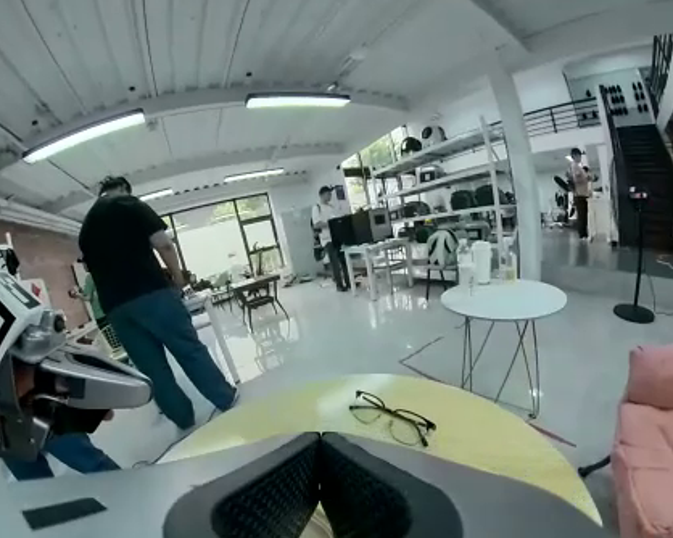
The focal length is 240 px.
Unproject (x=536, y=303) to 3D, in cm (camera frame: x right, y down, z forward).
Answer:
(72.5, 9.6, 74.5)

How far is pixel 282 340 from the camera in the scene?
268.2cm

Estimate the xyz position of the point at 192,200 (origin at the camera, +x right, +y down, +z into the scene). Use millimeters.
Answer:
(-3060, -1573, 4790)

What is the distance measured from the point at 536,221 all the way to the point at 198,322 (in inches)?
146.93

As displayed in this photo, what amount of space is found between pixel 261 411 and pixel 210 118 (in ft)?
12.38

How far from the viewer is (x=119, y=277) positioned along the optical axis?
103.4 cm

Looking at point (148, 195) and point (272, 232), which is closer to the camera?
point (148, 195)

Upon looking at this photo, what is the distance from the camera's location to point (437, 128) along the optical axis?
10.241 ft

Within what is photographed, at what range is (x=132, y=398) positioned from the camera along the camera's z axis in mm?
159

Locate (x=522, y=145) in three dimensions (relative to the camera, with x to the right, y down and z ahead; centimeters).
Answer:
(213.2, -149.6, 239.6)

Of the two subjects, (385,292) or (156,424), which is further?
(385,292)

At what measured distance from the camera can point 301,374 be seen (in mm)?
1868

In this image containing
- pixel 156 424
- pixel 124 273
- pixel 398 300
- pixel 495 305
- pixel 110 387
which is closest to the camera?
pixel 110 387

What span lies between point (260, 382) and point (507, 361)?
1956 mm

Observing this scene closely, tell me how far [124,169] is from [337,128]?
3.75 metres

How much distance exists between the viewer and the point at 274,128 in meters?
3.79

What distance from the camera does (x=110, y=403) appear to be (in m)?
0.14

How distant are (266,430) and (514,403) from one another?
4.659 ft

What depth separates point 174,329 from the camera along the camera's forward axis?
1.20m

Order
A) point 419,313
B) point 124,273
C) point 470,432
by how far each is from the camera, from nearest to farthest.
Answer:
1. point 470,432
2. point 124,273
3. point 419,313

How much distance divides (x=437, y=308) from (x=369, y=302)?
3.410 ft

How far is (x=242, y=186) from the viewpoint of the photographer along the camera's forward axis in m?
5.12

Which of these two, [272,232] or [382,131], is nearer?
[382,131]
